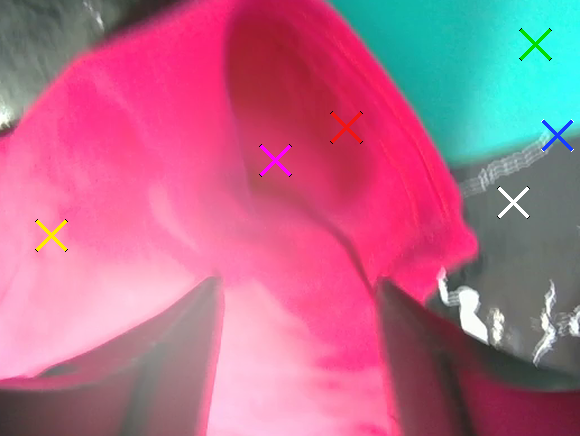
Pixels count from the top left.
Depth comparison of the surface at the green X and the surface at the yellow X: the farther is the surface at the yellow X.
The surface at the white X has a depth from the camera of 5 inches.
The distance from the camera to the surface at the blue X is 5 inches.
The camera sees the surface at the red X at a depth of 5 inches.
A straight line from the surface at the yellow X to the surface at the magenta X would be 3 inches long.
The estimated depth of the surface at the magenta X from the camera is 5 inches.
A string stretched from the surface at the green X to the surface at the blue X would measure 1 inch.
